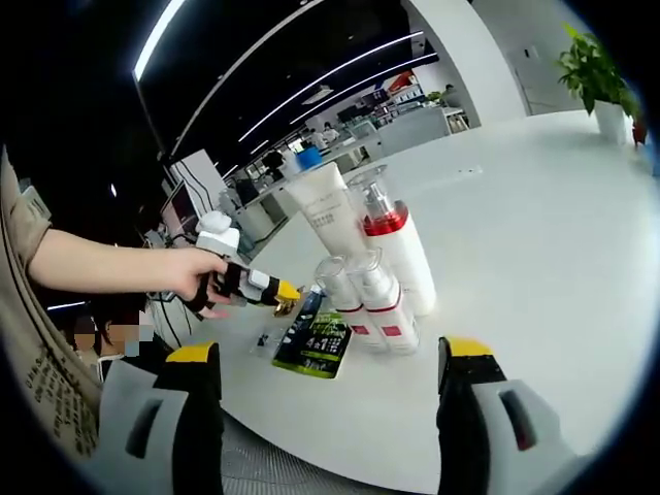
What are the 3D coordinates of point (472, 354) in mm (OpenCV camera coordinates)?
(65, 49, 73)

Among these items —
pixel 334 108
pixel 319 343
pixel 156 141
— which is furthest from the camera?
pixel 334 108

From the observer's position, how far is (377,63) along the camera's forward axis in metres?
3.17

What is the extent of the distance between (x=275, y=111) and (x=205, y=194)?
2.29m

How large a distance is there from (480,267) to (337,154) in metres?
2.65

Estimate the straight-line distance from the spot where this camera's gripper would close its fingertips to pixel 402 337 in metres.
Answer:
0.08

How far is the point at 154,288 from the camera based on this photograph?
0.619 feet

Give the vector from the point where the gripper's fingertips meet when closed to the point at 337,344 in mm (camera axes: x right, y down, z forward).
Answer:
(0, 65, 117)

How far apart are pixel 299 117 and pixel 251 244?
125.44 inches

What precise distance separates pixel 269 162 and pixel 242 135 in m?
1.32

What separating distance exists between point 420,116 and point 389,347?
1216 millimetres

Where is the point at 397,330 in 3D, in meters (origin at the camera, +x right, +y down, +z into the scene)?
(0.059, 0.072, 0.169)

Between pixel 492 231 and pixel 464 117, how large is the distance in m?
2.80

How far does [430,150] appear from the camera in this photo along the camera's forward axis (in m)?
0.76

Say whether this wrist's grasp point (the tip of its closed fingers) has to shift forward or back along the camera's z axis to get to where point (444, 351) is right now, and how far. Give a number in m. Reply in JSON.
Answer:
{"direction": "back", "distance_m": 0.044}

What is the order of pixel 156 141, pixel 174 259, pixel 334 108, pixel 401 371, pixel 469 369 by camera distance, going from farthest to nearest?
pixel 334 108, pixel 156 141, pixel 174 259, pixel 401 371, pixel 469 369

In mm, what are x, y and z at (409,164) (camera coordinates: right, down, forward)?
(300, -302, 722)

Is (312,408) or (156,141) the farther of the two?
(156,141)

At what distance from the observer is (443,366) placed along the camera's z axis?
0.260 ft

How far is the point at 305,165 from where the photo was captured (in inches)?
111.25

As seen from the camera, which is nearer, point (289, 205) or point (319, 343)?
point (319, 343)

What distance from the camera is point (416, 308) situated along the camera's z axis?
0.695ft

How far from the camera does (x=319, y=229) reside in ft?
0.71

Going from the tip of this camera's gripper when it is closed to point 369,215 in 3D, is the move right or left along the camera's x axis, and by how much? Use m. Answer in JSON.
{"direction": "right", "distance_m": 0.024}

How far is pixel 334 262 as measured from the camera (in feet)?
0.58

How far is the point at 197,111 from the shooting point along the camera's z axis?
2.41 meters

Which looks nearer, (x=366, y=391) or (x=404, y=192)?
(x=366, y=391)
